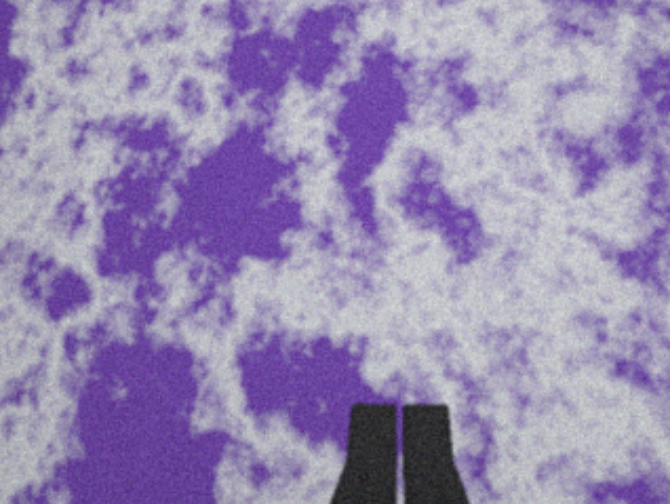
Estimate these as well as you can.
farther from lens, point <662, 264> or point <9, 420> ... point <9, 420>
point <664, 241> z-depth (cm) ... 17
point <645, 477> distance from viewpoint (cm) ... 17
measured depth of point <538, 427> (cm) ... 18
